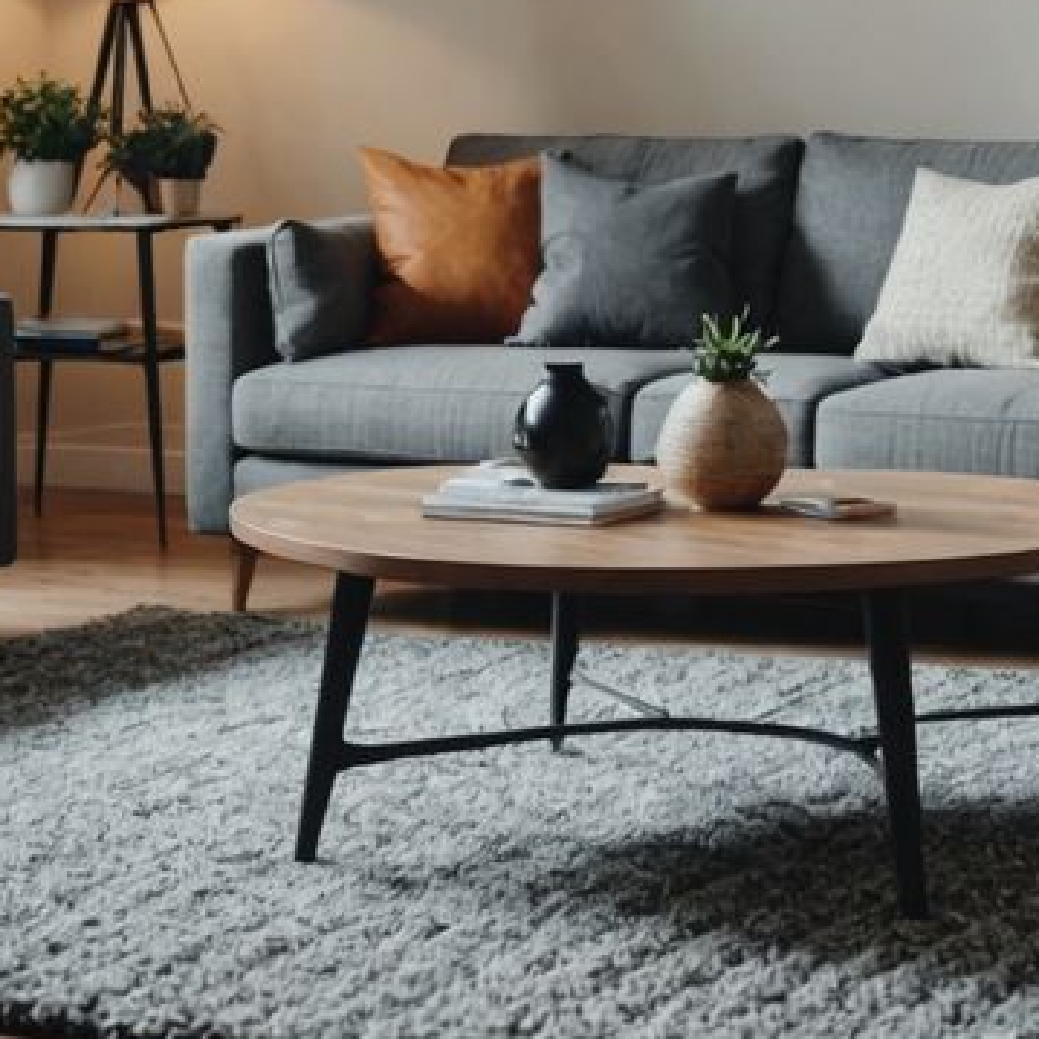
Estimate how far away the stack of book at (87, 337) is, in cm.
598.0
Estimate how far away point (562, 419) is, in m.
3.561
